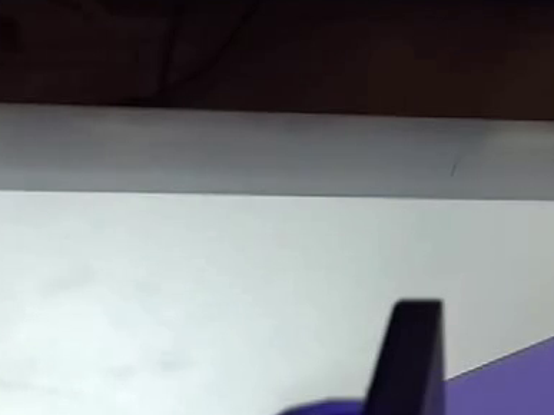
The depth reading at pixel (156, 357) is 47 cm.
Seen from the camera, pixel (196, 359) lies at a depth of 47 cm.
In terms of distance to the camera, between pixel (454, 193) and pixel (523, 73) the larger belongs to pixel (523, 73).
